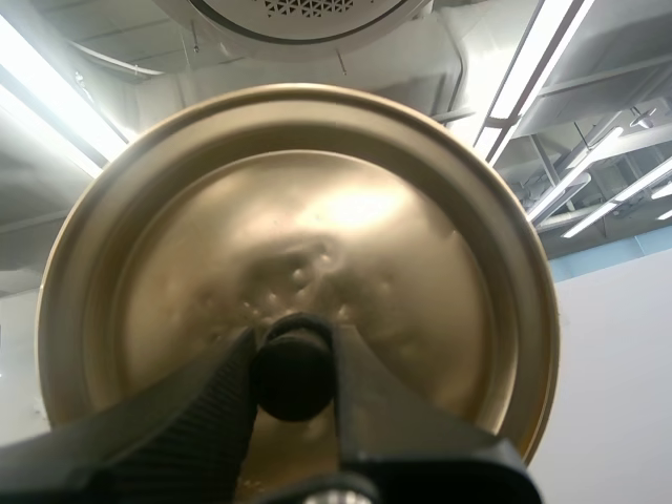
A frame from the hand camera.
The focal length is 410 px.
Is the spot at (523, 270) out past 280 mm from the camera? no
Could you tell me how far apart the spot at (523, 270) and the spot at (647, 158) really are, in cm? Straight line: 510.0 cm.
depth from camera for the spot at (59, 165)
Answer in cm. Maybe 204.0 cm.
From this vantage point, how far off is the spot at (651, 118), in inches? Approximately 115.9 in.
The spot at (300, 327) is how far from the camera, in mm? The camera is 126 mm from the spot at (300, 327).
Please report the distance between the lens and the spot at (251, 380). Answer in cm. About 11.4 cm.
